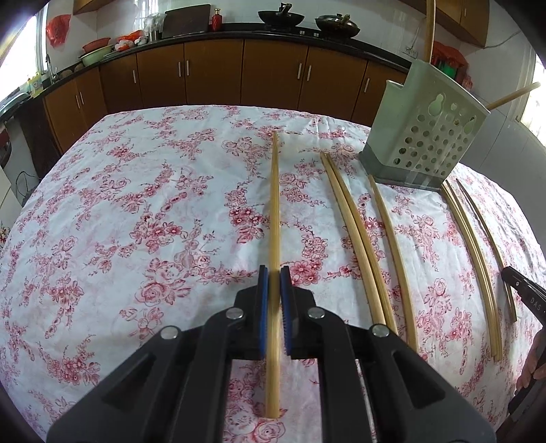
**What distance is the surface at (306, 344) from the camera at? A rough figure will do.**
63 millimetres.

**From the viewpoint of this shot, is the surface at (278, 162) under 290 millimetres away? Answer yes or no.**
Yes.

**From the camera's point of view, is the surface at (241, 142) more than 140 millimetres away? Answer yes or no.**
Yes.

